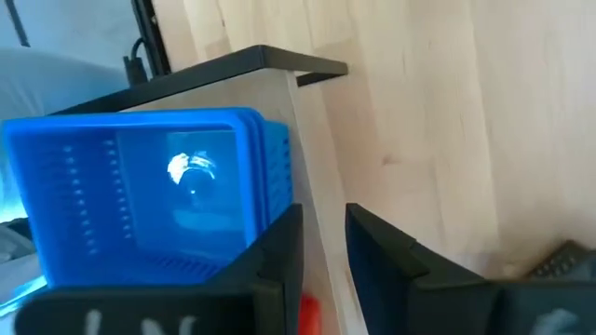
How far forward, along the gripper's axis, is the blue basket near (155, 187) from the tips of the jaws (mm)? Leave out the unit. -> 98
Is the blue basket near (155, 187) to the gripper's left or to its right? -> left
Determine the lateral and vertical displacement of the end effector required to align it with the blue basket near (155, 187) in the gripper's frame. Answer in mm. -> 110 left / 32 down
